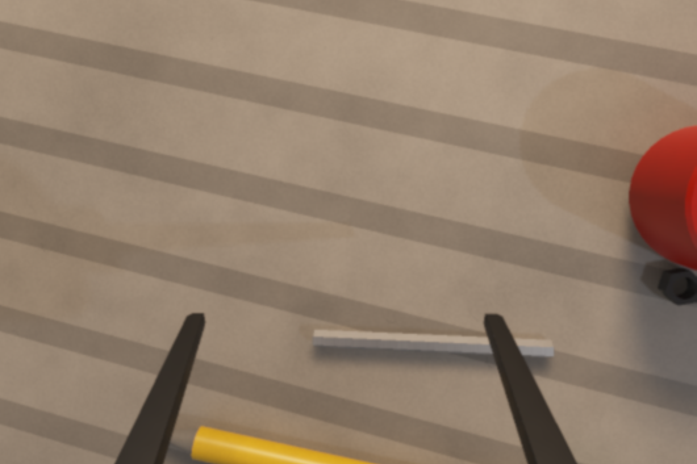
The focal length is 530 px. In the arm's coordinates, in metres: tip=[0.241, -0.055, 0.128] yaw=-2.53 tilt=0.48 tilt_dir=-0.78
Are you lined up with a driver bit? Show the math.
Driver bit: at (425, 343)
Where the gripper would land: (354, 281)
Gap right in the picture ≈ 0.023 m
Gap up in the picture ≈ -0.018 m
Picture right, in the arm's axes = (cos(yaw), sin(yaw)) = (cos(-2.53), sin(-2.53)) = (-0.819, -0.574)
Picture up, in the arm's axes = (-sin(yaw), cos(yaw)) = (0.574, -0.819)
Move = gap right × picture right + gap up × picture up = 0.023 × (-0.819, -0.574) + (-0.018) × (0.574, -0.819) = (-0.029, 0.002) m
Goal = tip + move = (0.241, -0.055) + (-0.029, 0.002) = (0.212, -0.053) m
Distance to move = √((-0.029)² + 0.002²) = 0.029 m
Lined up (within 0.02 m)? 0.029 ≥ 0.02, so no
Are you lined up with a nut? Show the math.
Nut: at (668, 285)
Where the gripper would land: (354, 281)
Gap right in the picture ≈ 0.094 m
Gap up in the picture ≈ 0.002 m
Picture right, in the arm's axes = (cos(yaw), sin(yaw)) = (cos(-2.53), sin(-2.53)) = (-0.819, -0.574)
Picture up, in the arm's axes = (-sin(yaw), cos(yaw)) = (0.574, -0.819)
Move = gap right × picture right + gap up × picture up = 0.094 × (-0.819, -0.574) + 0.002 × (0.574, -0.819) = (-0.076, -0.056) m
Goal = tip + move = (0.241, -0.055) + (-0.076, -0.056) = (0.165, -0.111) m
Distance to move = √((-0.076)² + (-0.056)²) = 0.094 m
Lined up (within 0.02 m)? 0.094 ≥ 0.02, so no
